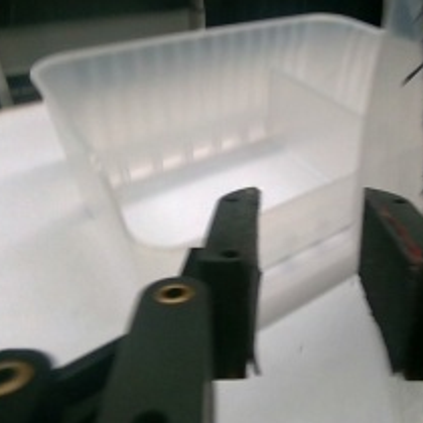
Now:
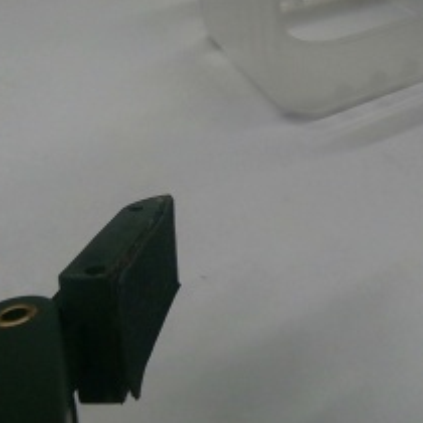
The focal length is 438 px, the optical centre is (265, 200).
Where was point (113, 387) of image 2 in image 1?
on the gripper
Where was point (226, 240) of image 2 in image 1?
out of view
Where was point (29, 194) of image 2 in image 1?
out of view
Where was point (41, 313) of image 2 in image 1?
on the gripper
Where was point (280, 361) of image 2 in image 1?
out of view
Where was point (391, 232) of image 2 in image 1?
out of view
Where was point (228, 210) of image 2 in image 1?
out of view
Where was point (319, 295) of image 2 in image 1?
out of view
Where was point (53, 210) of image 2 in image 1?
out of view
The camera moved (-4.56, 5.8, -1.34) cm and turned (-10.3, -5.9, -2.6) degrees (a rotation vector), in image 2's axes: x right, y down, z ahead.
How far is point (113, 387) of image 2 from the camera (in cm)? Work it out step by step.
In image 1: it moves with the camera, so can't triangulate
Depth ≈ 7.1 cm
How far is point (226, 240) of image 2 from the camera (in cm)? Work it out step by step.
In image 1: out of view, so can't triangulate
Depth ≈ 18.9 cm
